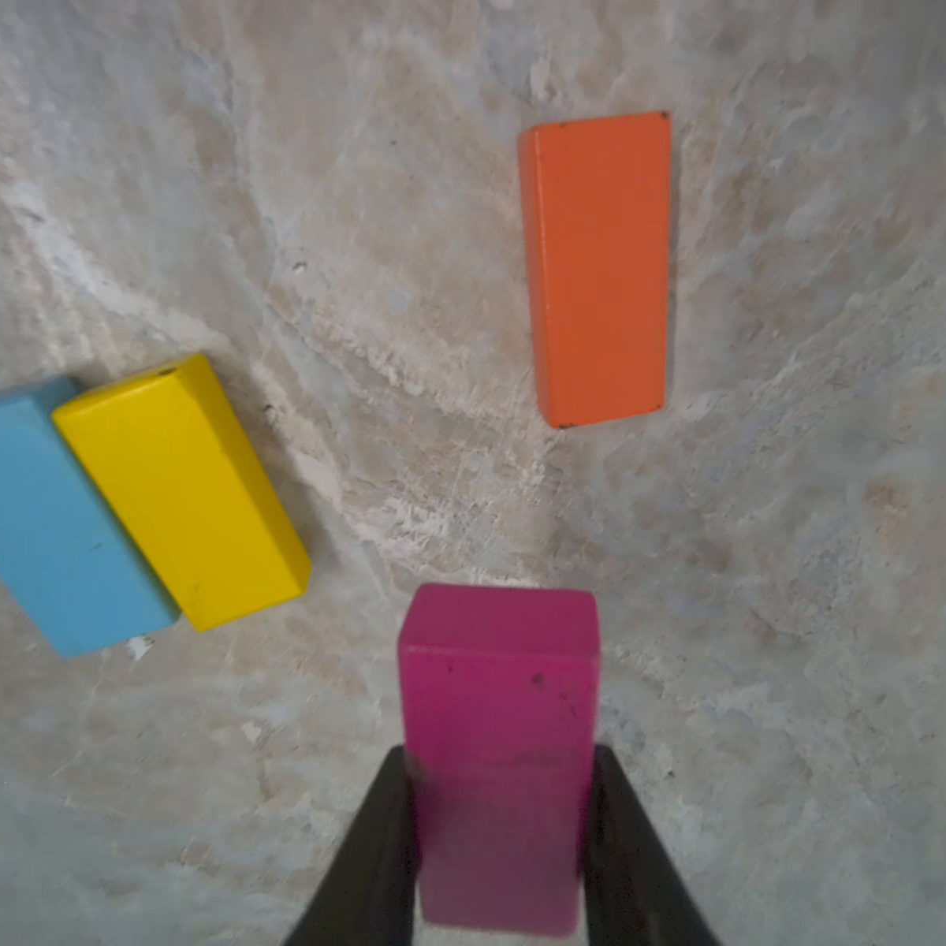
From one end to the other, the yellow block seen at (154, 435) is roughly 5.8 centimeters.
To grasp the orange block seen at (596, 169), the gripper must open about 3.3 centimeters.
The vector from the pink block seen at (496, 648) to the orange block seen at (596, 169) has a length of 9.3 centimeters.
